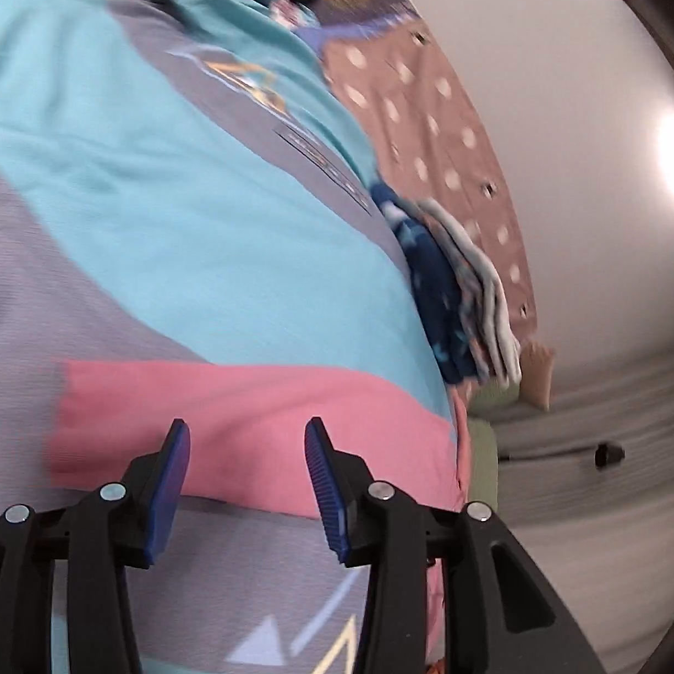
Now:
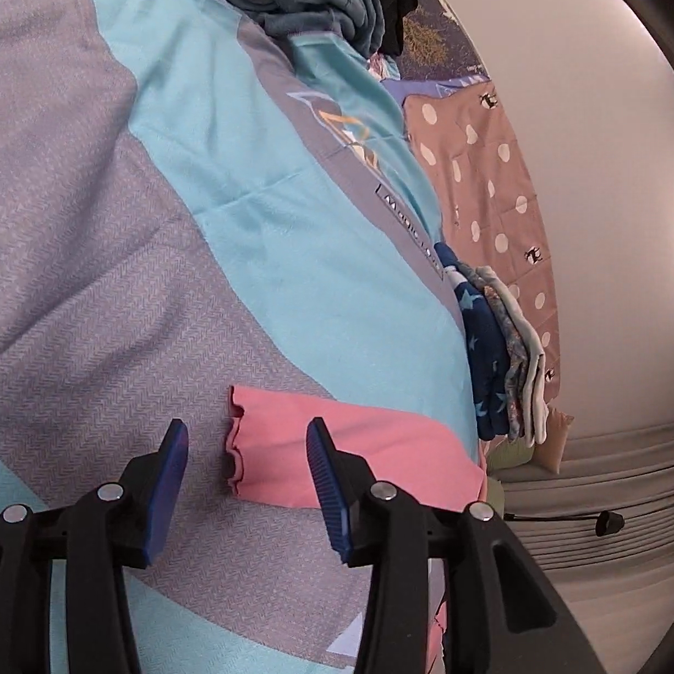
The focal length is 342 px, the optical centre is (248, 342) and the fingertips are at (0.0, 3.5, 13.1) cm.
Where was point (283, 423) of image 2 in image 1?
[129, 397]
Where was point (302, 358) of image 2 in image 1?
[162, 319]
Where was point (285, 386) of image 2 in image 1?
[138, 354]
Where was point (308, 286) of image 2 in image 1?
[176, 240]
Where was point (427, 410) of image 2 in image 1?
[350, 361]
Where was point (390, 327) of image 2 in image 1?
[295, 271]
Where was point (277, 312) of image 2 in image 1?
[131, 273]
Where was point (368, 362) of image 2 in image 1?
[259, 313]
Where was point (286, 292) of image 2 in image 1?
[145, 251]
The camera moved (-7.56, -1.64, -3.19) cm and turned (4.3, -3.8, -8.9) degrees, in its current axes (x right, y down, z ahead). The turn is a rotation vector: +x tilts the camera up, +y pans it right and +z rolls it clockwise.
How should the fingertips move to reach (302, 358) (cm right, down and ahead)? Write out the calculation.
In image 1: (162, 319)
Lens distortion: small
Corrected for the turn = (162, 319) rotated by (-4.3, 3.8, 8.9) degrees = (188, 334)
Parallax in x = 188 - 302 = -114 px
Pixels from centre = 188 - 248 = -60 px
Depth = (focal length * move right - pixels from centre * move ahead) / parallax = (342 * (-7.56) - (-60) * (-3.19)) / (-114) = (-2585.52 - 191.4) / (-114) = -2776.92 / (-114) = 24.4 cm
Right of the camera = (x - centre x) * depth / focal length = (302 - 248) * 24.4 / 342 = 3.9 cm
Down from the camera = (y - centre y) * depth / focal length = (358 - 342) * 24.4 / 342 = 1.1 cm
From the fingertips = (right, down, depth) - fingertips = (3.9, 1.1, 24.4) - (0.0, 3.5, 13.1) = (3.9, -2.4, 11.3) cm
Would closing now pinch that exact spot? no
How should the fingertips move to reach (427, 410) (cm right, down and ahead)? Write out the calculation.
In image 1: (350, 361)
Lens distortion: too large to triangulate
Estimated depth ≈ 31.2 cm
Right of the camera ≈ 18.5 cm
Down from the camera ≈ 7.0 cm
From the fingertips = (right, down, depth) - fingertips = (18.5, 7.0, 31.2) - (0.0, 3.5, 13.1) = (18.5, 3.5, 18.1) cm
Would closing now pinch that exact spot? no
